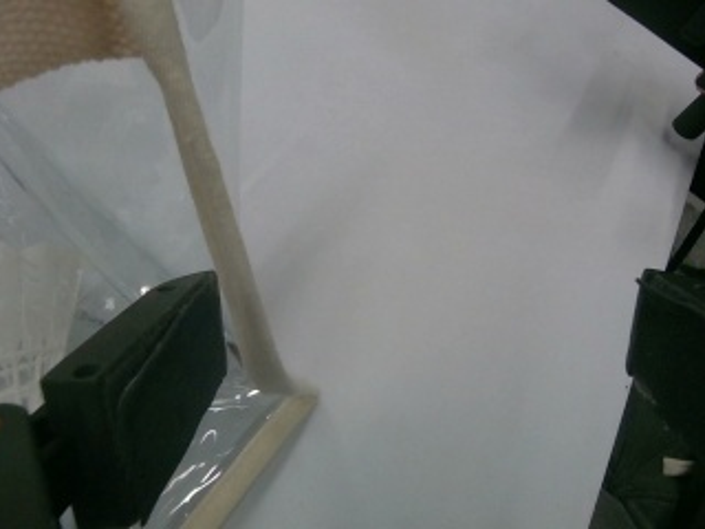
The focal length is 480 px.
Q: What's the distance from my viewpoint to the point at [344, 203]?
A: 26.6 centimeters
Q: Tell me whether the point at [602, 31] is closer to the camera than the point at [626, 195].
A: no
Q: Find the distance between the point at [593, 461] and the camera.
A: 23.1 centimeters
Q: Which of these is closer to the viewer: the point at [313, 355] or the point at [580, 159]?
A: the point at [313, 355]
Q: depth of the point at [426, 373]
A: 22.9 centimeters
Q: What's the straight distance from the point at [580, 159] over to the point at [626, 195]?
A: 4.3 centimeters
